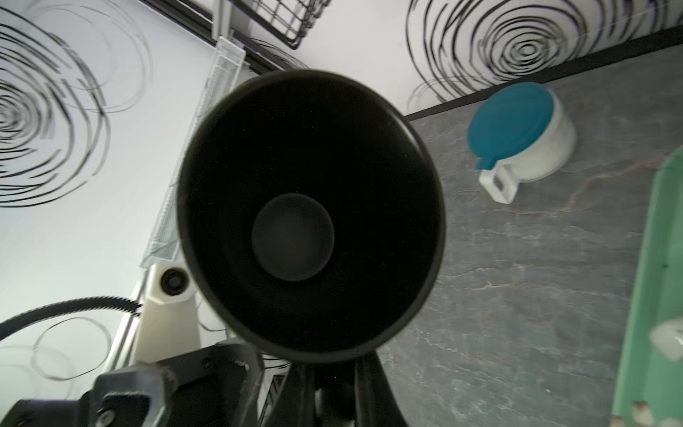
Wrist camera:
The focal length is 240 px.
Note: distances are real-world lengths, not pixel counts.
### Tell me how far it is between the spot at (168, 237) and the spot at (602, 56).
73.8 centimetres.

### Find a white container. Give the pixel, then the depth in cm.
(518, 125), 25.4 centimetres

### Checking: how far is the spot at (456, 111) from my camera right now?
43.8 centimetres.

